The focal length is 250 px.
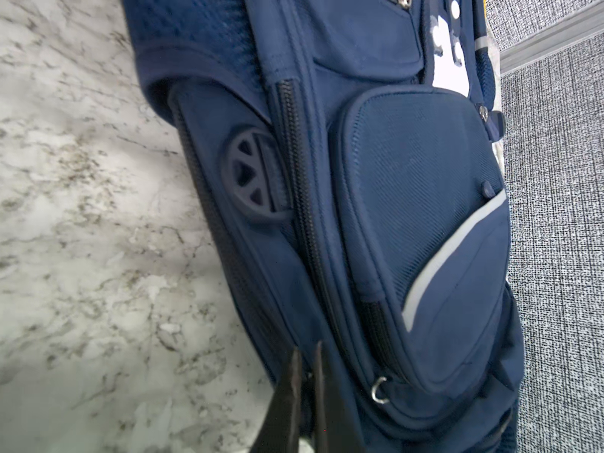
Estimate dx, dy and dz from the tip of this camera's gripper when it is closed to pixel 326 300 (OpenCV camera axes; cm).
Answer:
(0.6, -2.2, 0.2)

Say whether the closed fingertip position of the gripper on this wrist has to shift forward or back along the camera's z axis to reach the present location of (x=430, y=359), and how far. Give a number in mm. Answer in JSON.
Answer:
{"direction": "forward", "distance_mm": 27}

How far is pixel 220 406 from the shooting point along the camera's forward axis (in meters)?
0.112

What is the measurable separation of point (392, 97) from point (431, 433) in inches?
6.73

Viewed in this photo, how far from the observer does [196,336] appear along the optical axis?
0.354 feet

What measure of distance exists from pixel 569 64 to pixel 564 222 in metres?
0.323

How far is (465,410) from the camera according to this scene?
151mm

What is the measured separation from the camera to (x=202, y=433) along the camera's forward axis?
0.349 ft

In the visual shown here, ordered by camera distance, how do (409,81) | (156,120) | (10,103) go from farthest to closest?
(409,81)
(156,120)
(10,103)

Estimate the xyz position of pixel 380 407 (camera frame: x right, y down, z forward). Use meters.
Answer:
(0.035, 0.075, 0.114)

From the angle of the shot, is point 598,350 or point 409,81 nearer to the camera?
point 409,81

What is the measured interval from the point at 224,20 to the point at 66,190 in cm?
7.4

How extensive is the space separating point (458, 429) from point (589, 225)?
505 mm

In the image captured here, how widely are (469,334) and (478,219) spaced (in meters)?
0.078

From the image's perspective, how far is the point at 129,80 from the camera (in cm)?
10.1

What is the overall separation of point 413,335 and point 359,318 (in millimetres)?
33

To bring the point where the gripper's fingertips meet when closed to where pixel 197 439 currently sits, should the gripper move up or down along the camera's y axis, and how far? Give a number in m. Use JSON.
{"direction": "down", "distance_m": 0.031}

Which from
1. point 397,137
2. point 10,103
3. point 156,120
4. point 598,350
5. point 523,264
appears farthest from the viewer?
point 523,264

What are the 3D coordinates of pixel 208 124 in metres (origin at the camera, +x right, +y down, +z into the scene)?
(-0.030, -0.031, 0.083)

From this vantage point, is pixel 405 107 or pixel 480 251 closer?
pixel 405 107

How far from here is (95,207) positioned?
9.1 centimetres

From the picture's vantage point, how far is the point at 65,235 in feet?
0.282

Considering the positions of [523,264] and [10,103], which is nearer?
[10,103]

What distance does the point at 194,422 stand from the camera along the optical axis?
0.344ft

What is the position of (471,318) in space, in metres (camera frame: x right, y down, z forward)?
(0.105, 0.053, 0.154)

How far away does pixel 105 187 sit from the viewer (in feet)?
0.307

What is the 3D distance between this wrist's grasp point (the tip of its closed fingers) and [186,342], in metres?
0.052
